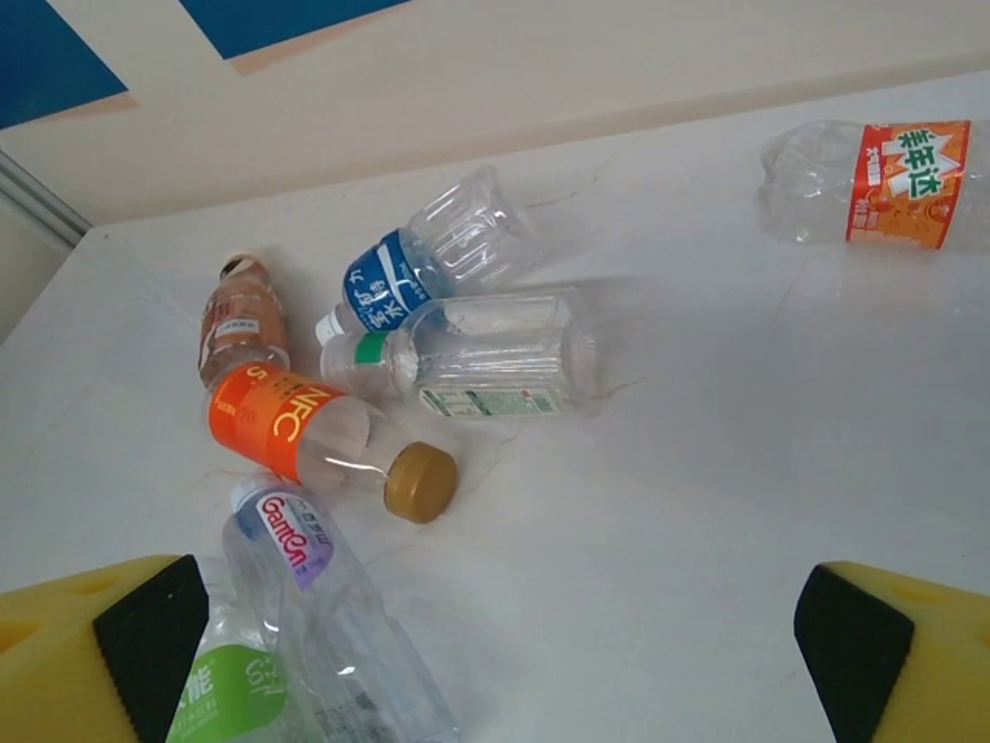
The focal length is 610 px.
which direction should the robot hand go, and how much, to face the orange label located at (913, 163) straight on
18.5 cm to the right / 3.4 cm up

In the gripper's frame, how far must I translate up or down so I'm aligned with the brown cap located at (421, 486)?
11.4 cm down

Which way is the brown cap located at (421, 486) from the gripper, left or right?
left

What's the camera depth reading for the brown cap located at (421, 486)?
30.2 cm

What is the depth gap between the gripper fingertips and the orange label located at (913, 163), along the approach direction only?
21.5 cm

